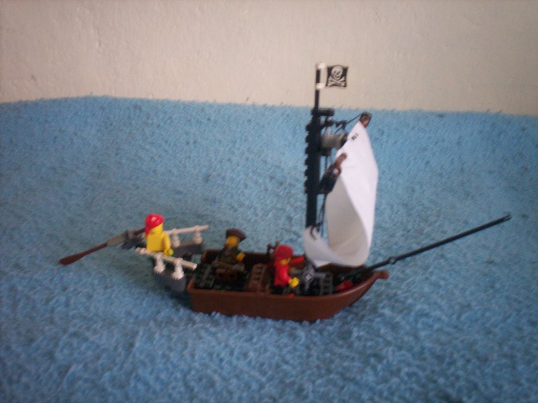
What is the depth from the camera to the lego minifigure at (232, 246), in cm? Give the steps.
Edge pixels: (231, 228), (231, 264)
True size across the line of sight ≈ 2.7 cm
Size in the image = 264 - 228 = 36 px
Focal length ≈ 560 px
Depth = focal length · true size / size in the image = 560 · 2.7 / 36 = 42.0 cm
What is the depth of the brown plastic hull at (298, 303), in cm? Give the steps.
Edge pixels: (190, 279), (364, 294)
True size across the line of sight ≈ 13.0 cm
Size in the image = √((364 - 190)² + (294 - 279)²) = 175 px
Depth = focal length · true size / size in the image = 560 · 13.0 / 175 = 41.6 cm
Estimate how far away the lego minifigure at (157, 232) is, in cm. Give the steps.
Edge pixels: (154, 213), (164, 254)
True size across the line of sight ≈ 3.1 cm
Size in the image = √((164 - 154)² + (254 - 213)²) = 42 px
Depth = focal length · true size / size in the image = 560 · 3.1 / 42 = 41.3 cm
